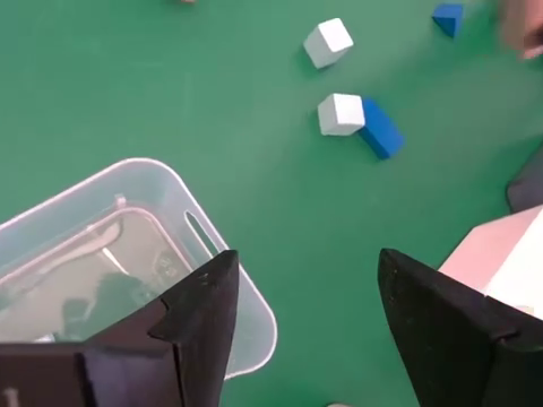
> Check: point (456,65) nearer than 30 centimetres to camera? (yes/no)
No.
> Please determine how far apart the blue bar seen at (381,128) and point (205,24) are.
About 19.1 centimetres.
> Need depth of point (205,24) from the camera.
About 32.5 centimetres.
